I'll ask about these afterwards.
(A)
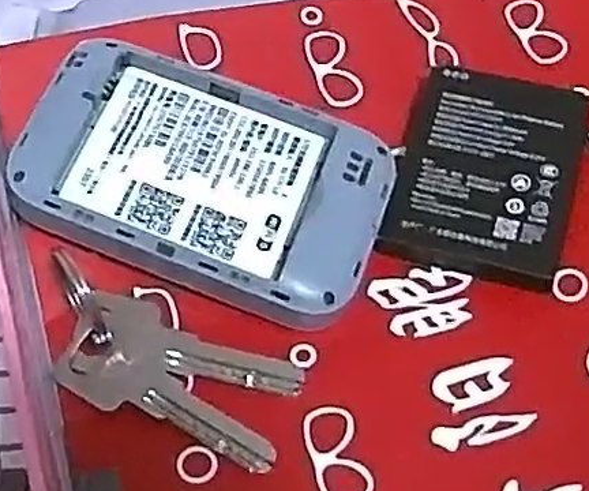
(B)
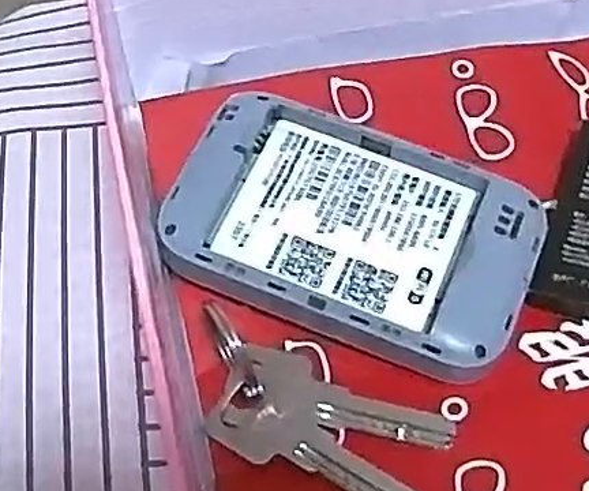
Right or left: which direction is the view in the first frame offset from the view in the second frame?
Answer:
right
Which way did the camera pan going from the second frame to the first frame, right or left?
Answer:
right
